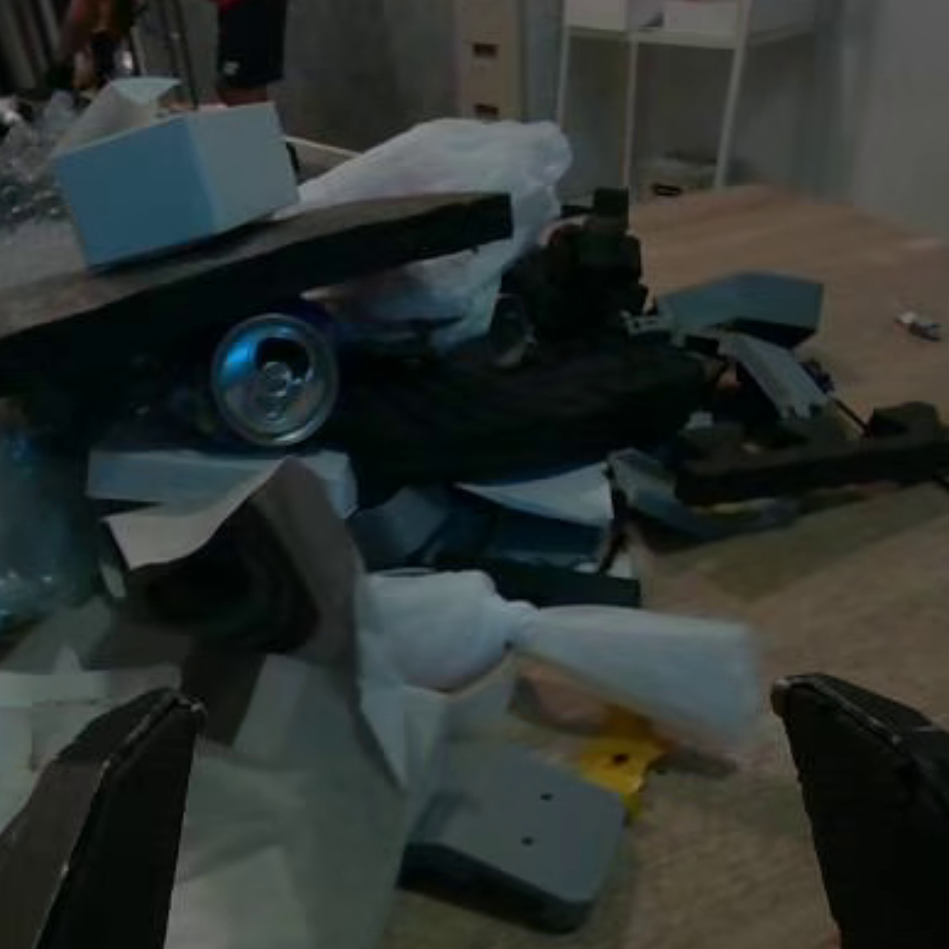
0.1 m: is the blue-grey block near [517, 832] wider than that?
no
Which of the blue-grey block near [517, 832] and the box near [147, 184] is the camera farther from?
box
